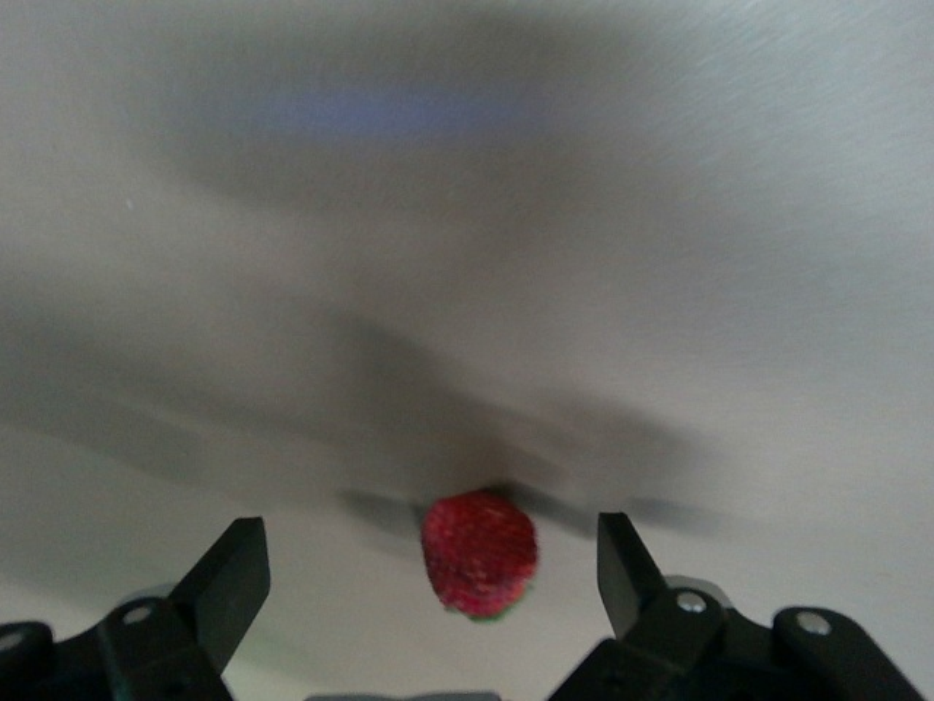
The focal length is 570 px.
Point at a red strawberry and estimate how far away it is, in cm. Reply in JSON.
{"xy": [477, 539], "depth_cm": 14.8}
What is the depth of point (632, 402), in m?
0.138
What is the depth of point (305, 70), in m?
0.116
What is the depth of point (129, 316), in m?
0.148
